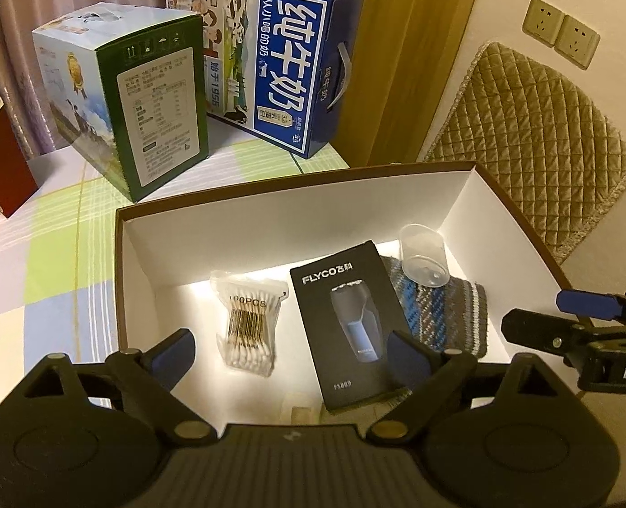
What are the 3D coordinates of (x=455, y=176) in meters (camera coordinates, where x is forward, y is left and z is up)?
(0.325, -0.151, 0.081)

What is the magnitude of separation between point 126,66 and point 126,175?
12.9cm

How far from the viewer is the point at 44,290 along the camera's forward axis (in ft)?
0.920

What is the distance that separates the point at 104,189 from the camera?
37.5 centimetres

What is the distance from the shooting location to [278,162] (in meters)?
0.451

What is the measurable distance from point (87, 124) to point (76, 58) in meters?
0.094

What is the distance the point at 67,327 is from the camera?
0.265 metres

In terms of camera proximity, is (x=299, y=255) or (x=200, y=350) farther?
(x=299, y=255)

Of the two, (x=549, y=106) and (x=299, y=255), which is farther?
(x=549, y=106)

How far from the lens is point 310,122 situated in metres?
0.413

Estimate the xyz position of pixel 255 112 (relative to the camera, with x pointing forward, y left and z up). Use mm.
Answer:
(444, 80, 202)

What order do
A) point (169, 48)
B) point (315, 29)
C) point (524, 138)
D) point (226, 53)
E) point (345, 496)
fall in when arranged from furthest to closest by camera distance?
1. point (524, 138)
2. point (226, 53)
3. point (315, 29)
4. point (169, 48)
5. point (345, 496)

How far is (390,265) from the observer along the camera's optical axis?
33.4 centimetres

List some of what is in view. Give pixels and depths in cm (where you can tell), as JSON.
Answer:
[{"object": "black shaver box", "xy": [353, 318], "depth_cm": 26.3}, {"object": "big open box", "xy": [256, 200], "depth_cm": 25.9}, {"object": "striped cloth", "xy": [441, 308], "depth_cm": 32.1}, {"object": "bench", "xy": [7, 281], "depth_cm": 27.2}, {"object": "clear cup", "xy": [424, 257]}]

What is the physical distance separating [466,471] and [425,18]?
770 millimetres

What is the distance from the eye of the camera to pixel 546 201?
1.844 feet

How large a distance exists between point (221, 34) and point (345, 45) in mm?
168

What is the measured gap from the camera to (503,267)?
315mm
